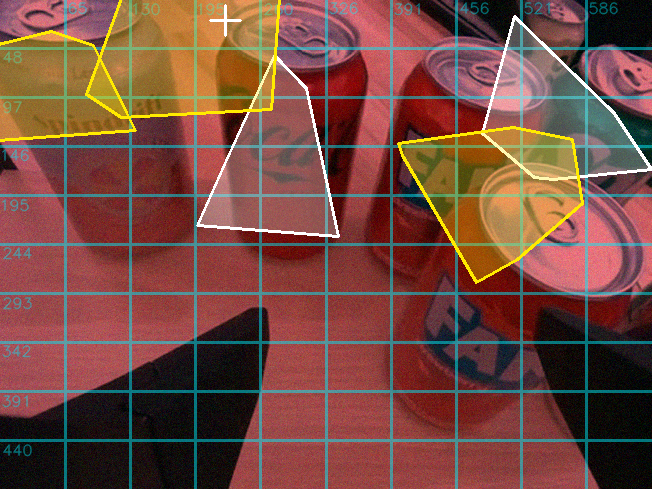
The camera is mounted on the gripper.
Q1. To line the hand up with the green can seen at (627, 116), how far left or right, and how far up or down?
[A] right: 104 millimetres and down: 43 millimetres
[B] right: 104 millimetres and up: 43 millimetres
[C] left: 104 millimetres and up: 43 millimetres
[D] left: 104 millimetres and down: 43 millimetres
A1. [B]

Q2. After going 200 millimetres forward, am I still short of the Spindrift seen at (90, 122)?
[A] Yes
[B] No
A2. [B]

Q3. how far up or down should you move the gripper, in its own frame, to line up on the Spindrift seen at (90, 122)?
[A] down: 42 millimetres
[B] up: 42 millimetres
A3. [B]

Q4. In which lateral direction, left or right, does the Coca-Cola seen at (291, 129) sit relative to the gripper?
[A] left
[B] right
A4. [A]

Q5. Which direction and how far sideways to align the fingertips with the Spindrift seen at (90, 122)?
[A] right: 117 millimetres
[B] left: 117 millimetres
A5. [B]

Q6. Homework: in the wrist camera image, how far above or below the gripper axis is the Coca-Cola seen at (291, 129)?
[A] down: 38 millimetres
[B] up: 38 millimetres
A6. [B]

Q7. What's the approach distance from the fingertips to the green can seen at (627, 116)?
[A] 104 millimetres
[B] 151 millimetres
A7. [A]

